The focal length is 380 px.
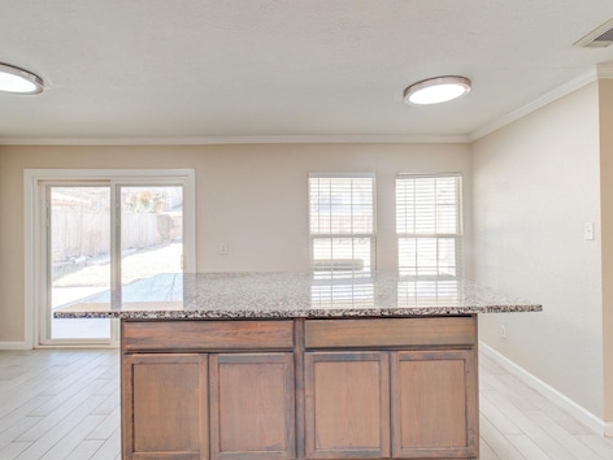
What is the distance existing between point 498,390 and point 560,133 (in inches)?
82.8

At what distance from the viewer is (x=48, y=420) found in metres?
2.77

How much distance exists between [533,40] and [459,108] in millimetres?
1256

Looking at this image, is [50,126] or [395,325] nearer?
[395,325]

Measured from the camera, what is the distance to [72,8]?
1758mm

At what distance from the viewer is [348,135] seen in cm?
428

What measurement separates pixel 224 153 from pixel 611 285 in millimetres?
3670

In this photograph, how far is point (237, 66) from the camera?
2.42 m

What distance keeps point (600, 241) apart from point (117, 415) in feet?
11.7

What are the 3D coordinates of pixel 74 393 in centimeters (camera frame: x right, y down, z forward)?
(-193, 136, 323)

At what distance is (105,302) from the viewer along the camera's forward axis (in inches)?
84.4

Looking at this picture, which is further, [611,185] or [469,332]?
[611,185]

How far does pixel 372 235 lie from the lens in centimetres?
439

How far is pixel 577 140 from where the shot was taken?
268cm

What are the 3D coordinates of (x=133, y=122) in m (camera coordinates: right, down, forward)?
(-1.65, -1.02, 3.69)

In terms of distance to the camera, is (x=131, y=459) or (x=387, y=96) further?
(x=387, y=96)

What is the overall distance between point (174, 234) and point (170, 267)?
0.38m

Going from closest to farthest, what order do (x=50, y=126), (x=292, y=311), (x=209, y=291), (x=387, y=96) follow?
(x=292, y=311) < (x=209, y=291) < (x=387, y=96) < (x=50, y=126)

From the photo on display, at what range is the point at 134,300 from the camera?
2158 mm

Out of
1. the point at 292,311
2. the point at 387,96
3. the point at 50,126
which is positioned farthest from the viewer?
the point at 50,126

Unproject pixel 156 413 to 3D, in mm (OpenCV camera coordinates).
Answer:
(-781, 958, 2018)

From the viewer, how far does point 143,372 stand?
2020 mm

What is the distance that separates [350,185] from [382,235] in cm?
69
